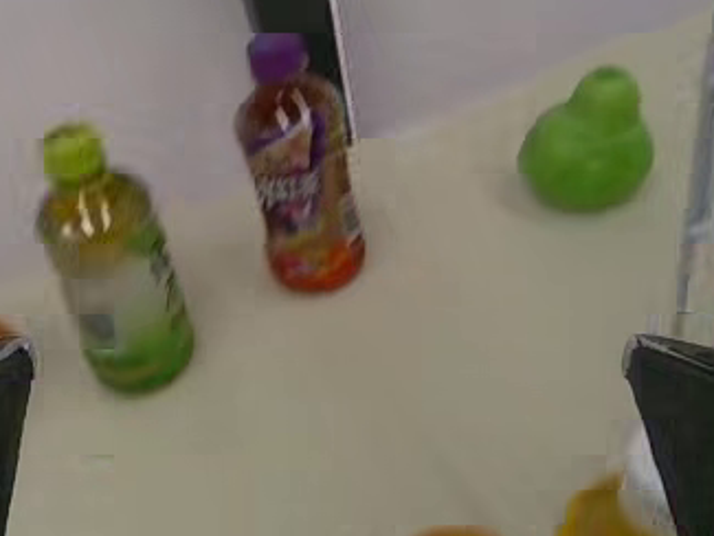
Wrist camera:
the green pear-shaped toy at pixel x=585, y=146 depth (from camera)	0.53 metres
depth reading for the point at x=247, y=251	0.58 metres
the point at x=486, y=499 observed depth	0.40 metres
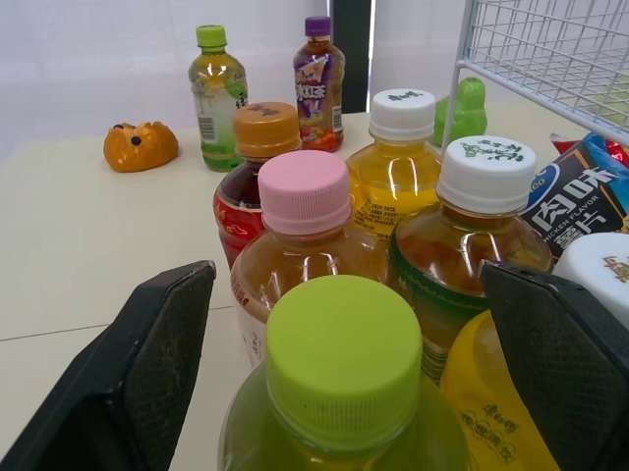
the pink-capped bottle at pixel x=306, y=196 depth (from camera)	0.12 metres
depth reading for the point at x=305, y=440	0.07 metres
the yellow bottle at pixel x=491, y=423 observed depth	0.10 metres
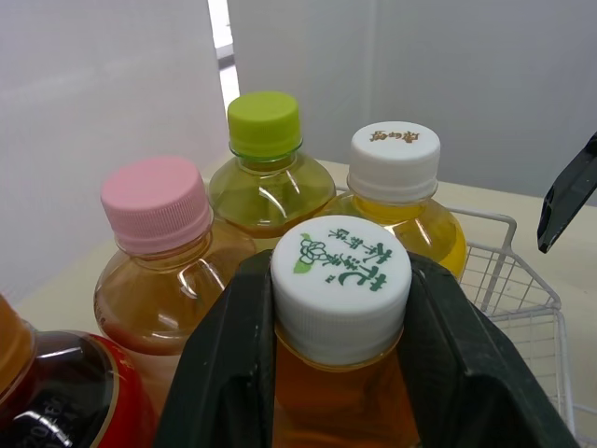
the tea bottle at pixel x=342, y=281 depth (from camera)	0.08 metres
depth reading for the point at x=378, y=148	0.11 metres
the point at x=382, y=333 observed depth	0.08 metres
